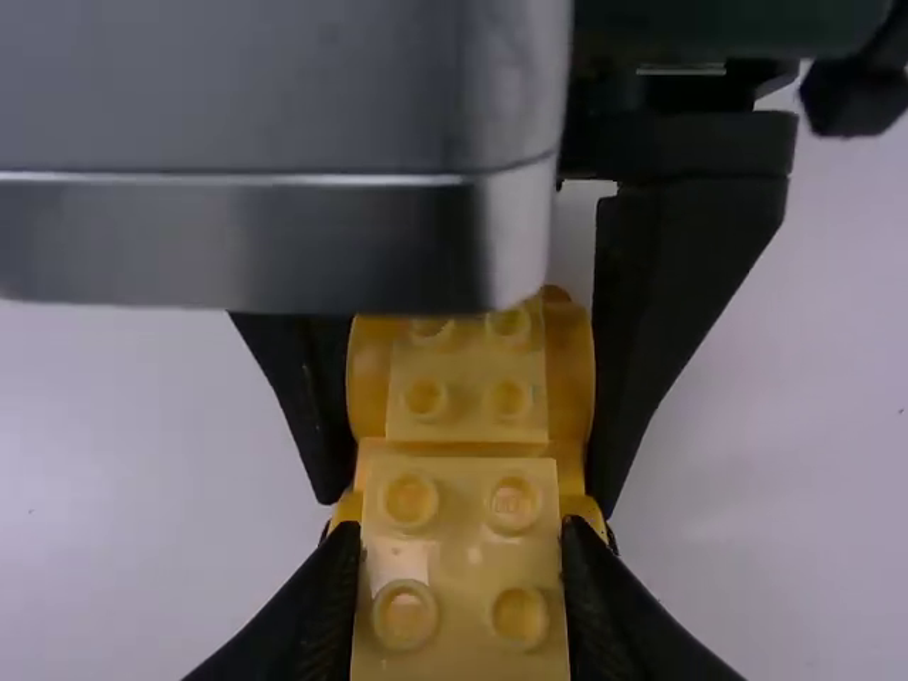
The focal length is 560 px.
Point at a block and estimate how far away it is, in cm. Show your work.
Location: (461, 596)
Opposite edges: (362, 566), (559, 566)
Apparent size = 559 − 362 = 197 px
Physical size ≈ 3.0 cm
Distance from the camera = focal length × physical size / apparent size = 560 × 3.0 / 197 = 8.5 cm
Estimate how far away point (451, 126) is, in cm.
3.2
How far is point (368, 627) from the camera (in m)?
0.08
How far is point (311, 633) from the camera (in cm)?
6.5
